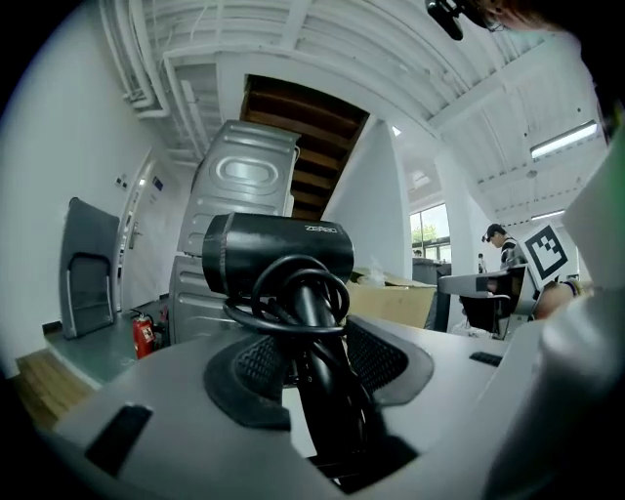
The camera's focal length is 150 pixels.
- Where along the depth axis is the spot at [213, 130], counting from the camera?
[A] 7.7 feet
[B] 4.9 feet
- B
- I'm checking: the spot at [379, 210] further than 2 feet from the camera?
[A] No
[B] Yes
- B
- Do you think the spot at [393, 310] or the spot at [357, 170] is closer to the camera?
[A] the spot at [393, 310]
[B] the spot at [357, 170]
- A
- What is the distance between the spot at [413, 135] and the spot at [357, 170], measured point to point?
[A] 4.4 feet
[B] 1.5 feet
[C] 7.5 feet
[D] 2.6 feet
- D
